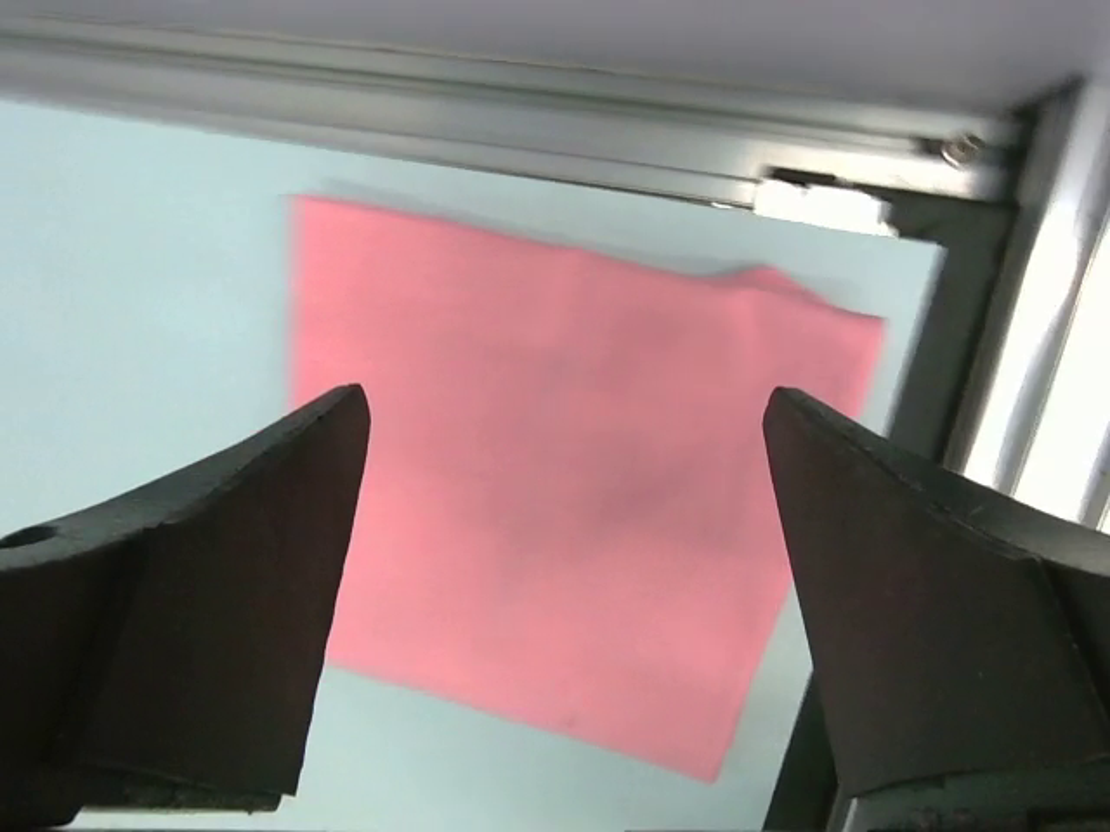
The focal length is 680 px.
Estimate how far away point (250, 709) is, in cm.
9.5
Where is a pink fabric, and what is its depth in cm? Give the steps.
Pixel: (568, 567)
Endpoints: (456, 700), (594, 255)
Apparent size = √((594 − 456)² + (700 − 255)²) = 466 px
True size ≈ 22.4 cm
Depth = focal length × true size ÷ apparent size = 680 × 22.4 ÷ 466 = 32.7 cm
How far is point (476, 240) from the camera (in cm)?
31.7
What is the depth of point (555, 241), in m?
0.311
